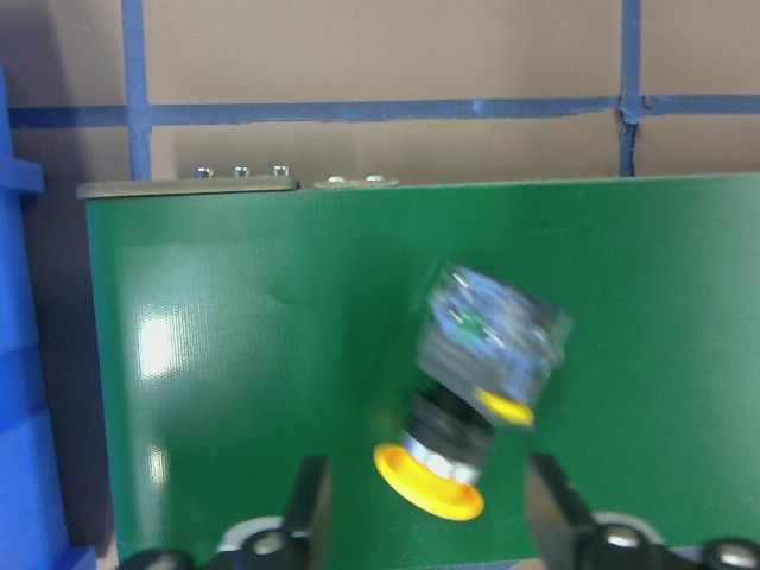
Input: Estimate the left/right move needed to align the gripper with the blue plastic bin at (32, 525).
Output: 17 cm left
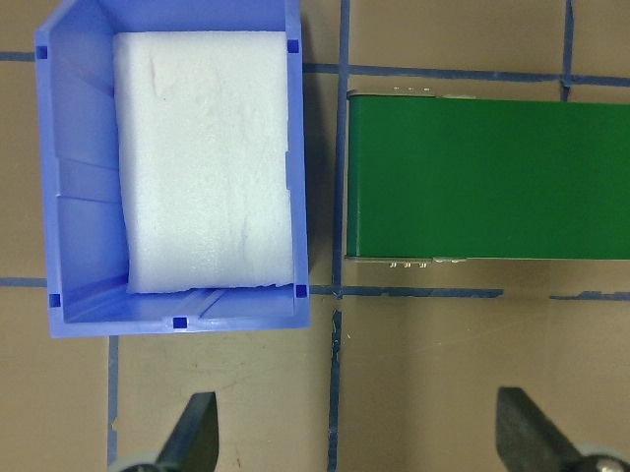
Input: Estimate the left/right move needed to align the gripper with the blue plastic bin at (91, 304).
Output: 21 cm left
